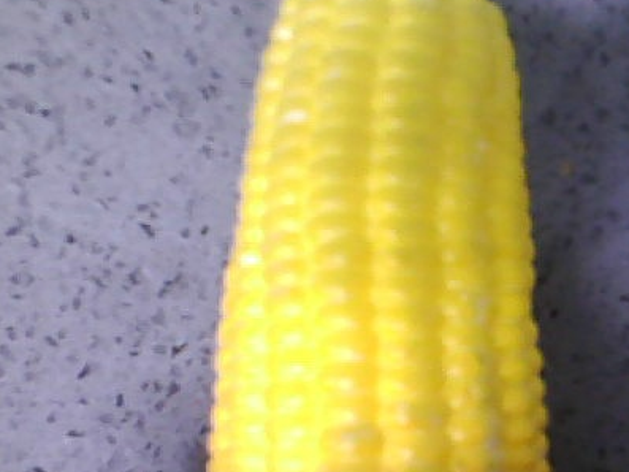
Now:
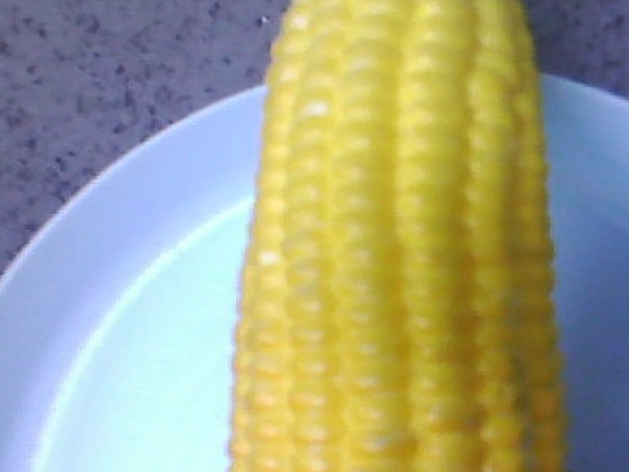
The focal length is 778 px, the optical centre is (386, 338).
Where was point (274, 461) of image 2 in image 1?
moved
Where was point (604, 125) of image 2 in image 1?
out of view
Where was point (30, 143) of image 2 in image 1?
out of view
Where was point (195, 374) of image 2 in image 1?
out of view
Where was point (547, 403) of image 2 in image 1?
moved
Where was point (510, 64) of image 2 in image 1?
moved
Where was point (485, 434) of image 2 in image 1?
moved
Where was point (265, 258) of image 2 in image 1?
moved
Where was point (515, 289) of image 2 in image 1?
moved
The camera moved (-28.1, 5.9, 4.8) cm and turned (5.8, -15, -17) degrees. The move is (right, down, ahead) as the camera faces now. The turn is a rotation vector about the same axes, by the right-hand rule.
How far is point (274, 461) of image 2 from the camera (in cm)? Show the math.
In image 1: it moved, so can't triangulate
Estimated depth ≈ 9.2 cm
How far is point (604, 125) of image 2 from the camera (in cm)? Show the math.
In image 1: out of view, so can't triangulate
Estimated depth ≈ 14.0 cm
